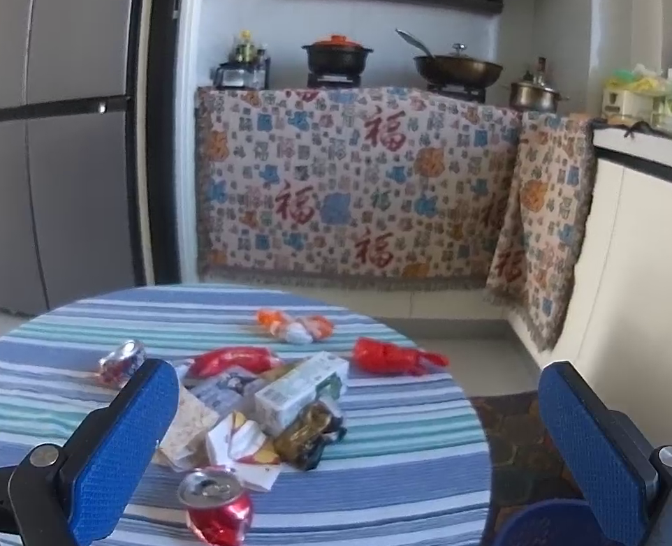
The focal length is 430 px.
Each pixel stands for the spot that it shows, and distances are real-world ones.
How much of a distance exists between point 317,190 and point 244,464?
93.5 cm

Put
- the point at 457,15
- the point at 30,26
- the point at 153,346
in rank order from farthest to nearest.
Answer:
1. the point at 457,15
2. the point at 30,26
3. the point at 153,346

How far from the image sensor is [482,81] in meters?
1.292

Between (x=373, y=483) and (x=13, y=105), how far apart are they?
150.8 centimetres

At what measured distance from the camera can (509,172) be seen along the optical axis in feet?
3.902

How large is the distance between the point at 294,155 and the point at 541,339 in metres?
0.867

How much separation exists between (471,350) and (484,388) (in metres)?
0.201

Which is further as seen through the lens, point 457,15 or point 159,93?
point 457,15

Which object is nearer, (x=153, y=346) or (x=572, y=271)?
(x=153, y=346)

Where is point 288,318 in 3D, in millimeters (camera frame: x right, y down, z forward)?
(-66, 64, 606)

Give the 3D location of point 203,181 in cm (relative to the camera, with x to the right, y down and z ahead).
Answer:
(-39.2, -26.3, 121.3)

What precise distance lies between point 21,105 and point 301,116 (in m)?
0.962

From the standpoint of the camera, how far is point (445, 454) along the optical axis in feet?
1.370

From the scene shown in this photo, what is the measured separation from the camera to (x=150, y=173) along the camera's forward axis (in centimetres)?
114.3

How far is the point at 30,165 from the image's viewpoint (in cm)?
114.2

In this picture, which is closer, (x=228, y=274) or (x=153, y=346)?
(x=153, y=346)

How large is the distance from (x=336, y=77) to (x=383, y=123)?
0.357 meters

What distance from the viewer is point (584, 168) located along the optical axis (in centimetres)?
88.6

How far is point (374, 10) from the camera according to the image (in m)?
1.505

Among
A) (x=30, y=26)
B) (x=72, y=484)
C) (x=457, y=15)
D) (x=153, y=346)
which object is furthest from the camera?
(x=457, y=15)

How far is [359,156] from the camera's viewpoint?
1178 millimetres

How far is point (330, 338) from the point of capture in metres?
0.623

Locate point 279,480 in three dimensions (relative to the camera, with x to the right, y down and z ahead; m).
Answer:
(-0.054, 0.197, 0.376)
